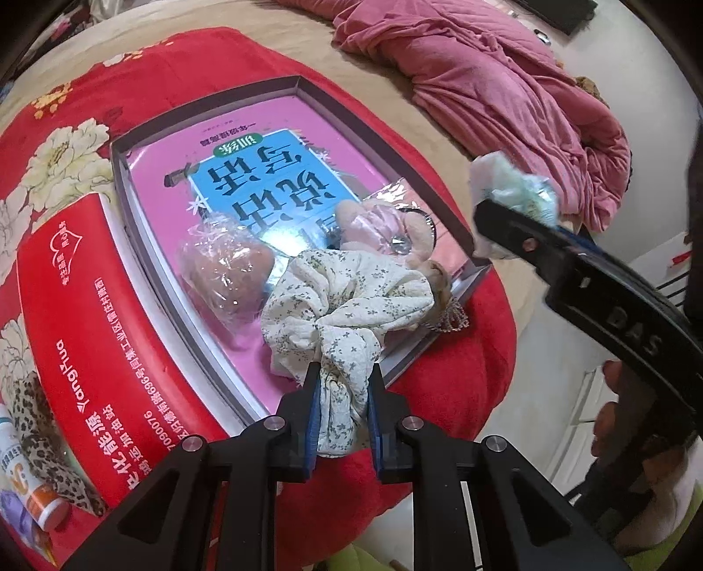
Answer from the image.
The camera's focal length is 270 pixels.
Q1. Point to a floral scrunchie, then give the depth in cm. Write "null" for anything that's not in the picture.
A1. 346,302, 12.4 centimetres

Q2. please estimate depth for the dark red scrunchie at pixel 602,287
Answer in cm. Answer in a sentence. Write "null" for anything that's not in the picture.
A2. null

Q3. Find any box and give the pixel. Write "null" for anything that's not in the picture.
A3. 128,211

